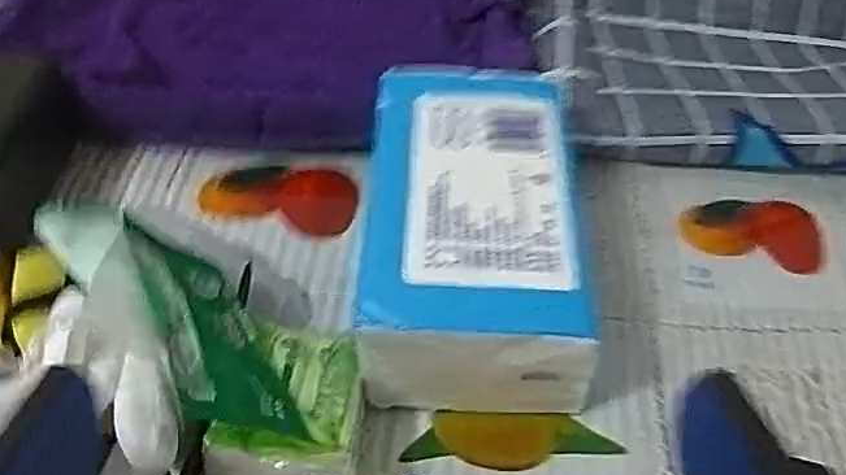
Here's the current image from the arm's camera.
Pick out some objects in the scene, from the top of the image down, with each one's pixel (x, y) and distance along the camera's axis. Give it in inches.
1. blue white box: [474, 291], 11.3 in
2. green plastic packet: [221, 369], 10.8 in

